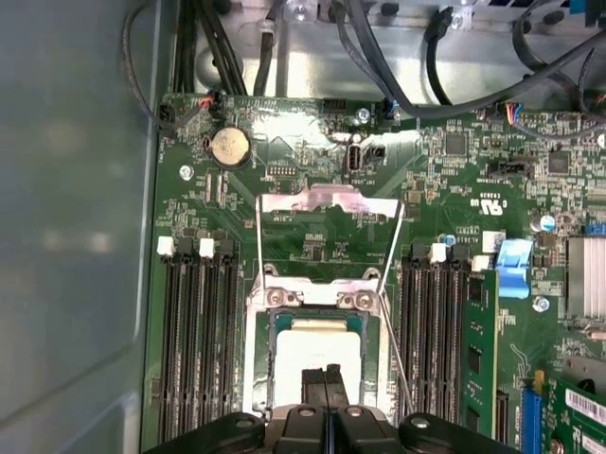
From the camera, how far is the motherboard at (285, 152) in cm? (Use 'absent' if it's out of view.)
~20.4cm

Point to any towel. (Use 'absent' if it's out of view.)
absent

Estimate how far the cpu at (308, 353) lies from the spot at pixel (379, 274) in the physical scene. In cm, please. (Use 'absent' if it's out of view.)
~5.5cm

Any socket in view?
Yes

